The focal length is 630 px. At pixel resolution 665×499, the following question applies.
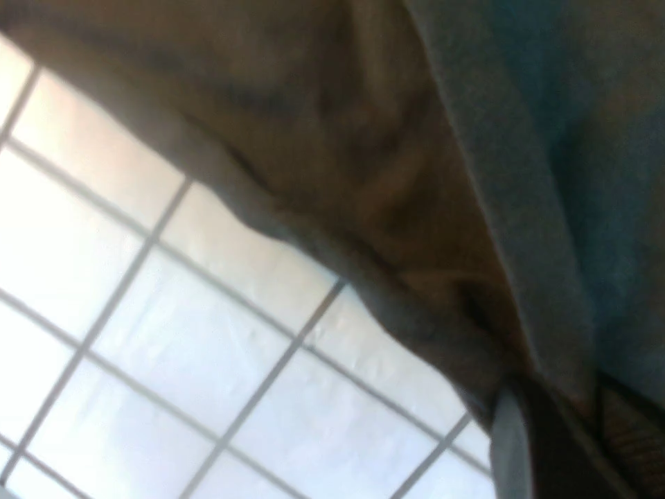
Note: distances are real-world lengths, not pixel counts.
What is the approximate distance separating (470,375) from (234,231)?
0.228ft

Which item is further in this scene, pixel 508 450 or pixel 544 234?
pixel 544 234

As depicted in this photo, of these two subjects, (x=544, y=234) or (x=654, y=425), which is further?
(x=544, y=234)

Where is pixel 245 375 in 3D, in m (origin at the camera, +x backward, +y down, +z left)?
(-0.171, 0.034, 0.024)

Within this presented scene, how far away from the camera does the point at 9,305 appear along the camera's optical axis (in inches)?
6.96

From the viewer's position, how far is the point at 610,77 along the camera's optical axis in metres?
0.144

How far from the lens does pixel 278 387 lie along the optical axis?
171mm

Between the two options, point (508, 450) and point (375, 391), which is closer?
point (508, 450)

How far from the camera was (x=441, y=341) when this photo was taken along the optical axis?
0.500 ft

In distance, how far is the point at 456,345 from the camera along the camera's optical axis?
0.497 ft

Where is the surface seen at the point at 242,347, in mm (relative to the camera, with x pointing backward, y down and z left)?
(-170, 27, 25)

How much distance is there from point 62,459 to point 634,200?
0.171 metres

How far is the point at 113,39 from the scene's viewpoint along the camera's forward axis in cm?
15.5

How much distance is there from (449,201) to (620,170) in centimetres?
3.9

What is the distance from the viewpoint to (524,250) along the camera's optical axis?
148 millimetres

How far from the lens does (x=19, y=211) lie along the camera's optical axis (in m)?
0.171

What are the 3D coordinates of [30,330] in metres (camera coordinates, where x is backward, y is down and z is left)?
(-0.178, 0.023, 0.086)

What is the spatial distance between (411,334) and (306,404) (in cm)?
3.8

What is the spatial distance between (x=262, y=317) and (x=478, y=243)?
59 millimetres

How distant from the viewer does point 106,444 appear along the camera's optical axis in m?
0.182

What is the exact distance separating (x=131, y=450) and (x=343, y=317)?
0.247ft
